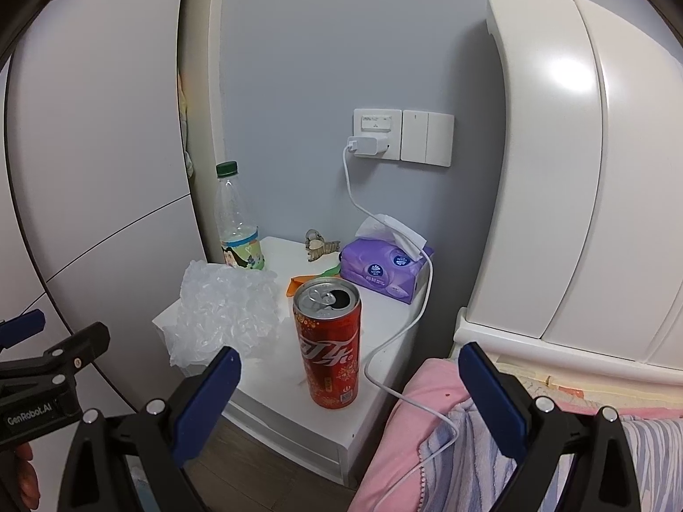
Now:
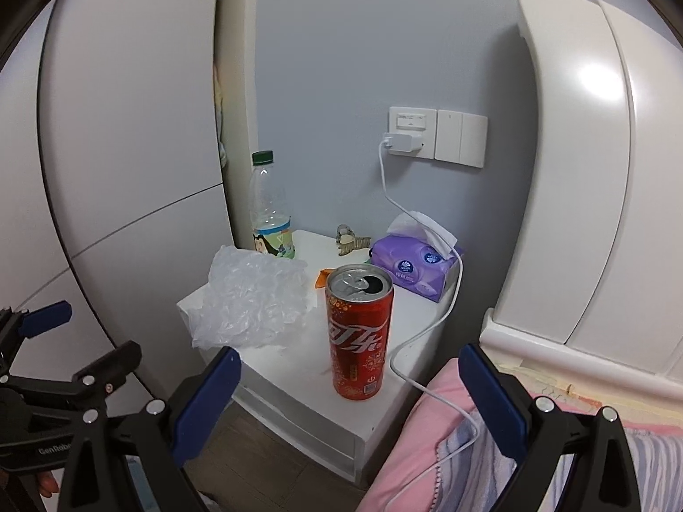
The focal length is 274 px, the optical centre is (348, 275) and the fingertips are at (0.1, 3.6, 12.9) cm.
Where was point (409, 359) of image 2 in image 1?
[384, 364]
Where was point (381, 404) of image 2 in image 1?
[359, 412]
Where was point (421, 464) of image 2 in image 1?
[405, 465]
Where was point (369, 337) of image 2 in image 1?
[340, 351]
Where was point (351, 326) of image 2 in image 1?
[321, 341]
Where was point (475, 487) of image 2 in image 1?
[459, 486]
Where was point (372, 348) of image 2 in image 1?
[344, 361]
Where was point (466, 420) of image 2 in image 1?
[444, 422]
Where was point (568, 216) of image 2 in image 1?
[538, 214]
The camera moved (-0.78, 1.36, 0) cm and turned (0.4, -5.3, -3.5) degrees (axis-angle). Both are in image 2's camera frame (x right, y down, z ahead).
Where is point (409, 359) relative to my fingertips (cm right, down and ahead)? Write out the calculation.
Match in image 1: (384, 364)
Lens distortion: small
Corrected for the turn = (384, 364) rotated by (-0.4, 5.3, 3.5) degrees = (405, 370)
Disparity in y = 370 - 359 = 11 px
Pixels from centre = 370 - 275 = 95 px
Depth = (focal length × move down - pixels from centre × move ahead) / disparity = (274 × 1.36 - 95 × 0) / 11 = (372.64 - 0) / 11 = 372.64 / 11 = 33.9 cm
Right of the camera ≈ 8.0 cm
Down from the camera ≈ 10.9 cm
From the fingertips = (right, down, depth) - fingertips = (8.0, 10.9, 33.9) - (0.1, 3.6, 12.9) = (7.9, 7.3, 21.0) cm
Would the fingertips close on that exact spot? no
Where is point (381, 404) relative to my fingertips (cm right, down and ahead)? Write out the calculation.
Match in image 1: (359, 412)
Lens distortion: too large to triangulate
Depth ≈ 28.4 cm
Right of the camera ≈ 3.7 cm
Down from the camera ≈ 14.6 cm
From the fingertips = (right, down, depth) - fingertips = (3.7, 14.6, 28.4) - (0.1, 3.6, 12.9) = (3.6, 11.0, 15.5) cm
Would the fingertips close on that exact spot? no
